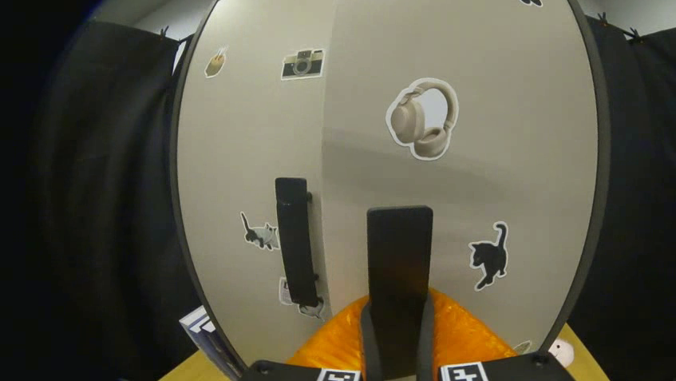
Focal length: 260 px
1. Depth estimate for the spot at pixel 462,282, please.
166mm
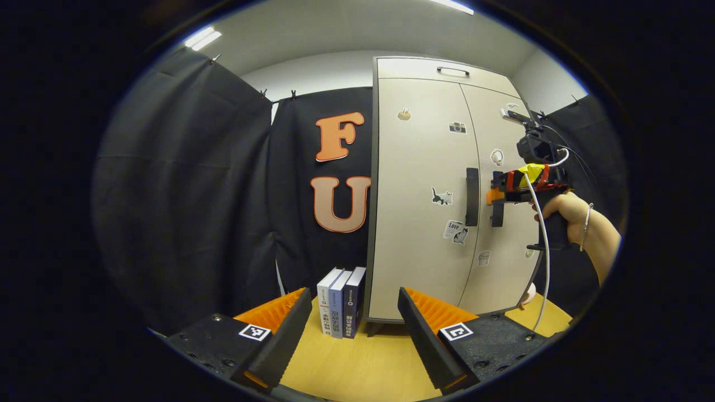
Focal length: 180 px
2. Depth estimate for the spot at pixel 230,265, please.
641mm
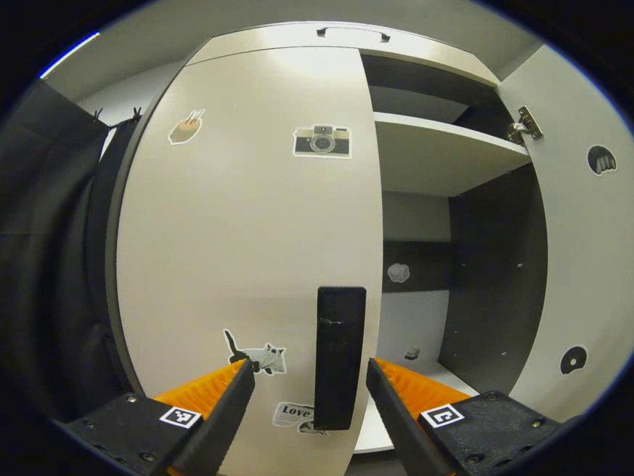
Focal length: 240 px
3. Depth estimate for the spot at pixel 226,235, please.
180mm
